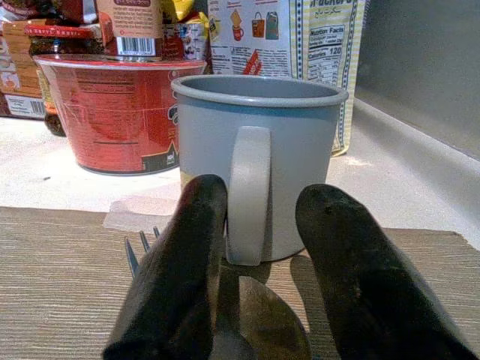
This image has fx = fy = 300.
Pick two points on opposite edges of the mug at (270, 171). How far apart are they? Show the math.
Real size ≈ 7.9 cm
Endpoints: (180, 166), (325, 175)
Size in the image = sqrt((325 - 180)^2 + (175 - 166)^2) = 145 px
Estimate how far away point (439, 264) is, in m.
0.149
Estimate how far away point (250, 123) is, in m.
0.126
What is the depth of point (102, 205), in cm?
19.1
